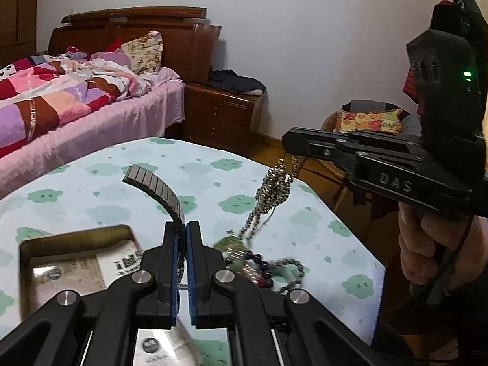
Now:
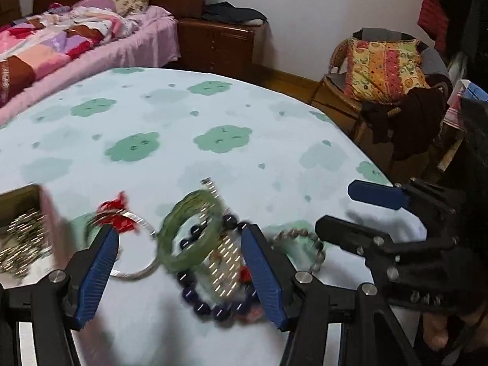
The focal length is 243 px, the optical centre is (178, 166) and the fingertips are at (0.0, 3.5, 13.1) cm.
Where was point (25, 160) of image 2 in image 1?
[89, 204]
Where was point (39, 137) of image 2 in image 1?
[97, 187]
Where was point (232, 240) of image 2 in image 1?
[252, 264]
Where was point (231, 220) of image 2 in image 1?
[249, 254]
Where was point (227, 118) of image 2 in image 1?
[240, 189]
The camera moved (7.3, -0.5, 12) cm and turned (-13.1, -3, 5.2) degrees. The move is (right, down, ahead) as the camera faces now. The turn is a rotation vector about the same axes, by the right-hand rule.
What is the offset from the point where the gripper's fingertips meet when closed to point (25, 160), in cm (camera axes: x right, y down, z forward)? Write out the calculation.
Same point in image 1: (89, 204)
Lens distortion: too large to triangulate
Estimated depth ≈ 26.6 cm
Right of the camera ≈ -19.6 cm
Down from the camera ≈ -0.7 cm
Offset = (right, down, depth) − fingertips = (-19.6, -0.7, 26.6) − (0.0, 3.5, 13.1) = (-19.6, -4.2, 13.5) cm
Between the fingers? no
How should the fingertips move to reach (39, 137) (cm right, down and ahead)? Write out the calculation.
Same point in image 1: (97, 187)
Lens distortion: too large to triangulate
Estimated depth ≈ 29.6 cm
Right of the camera ≈ -19.4 cm
Down from the camera ≈ -4.0 cm
Offset = (right, down, depth) − fingertips = (-19.4, -4.0, 29.6) − (0.0, 3.5, 13.1) = (-19.4, -7.5, 16.5) cm
Between the fingers? no
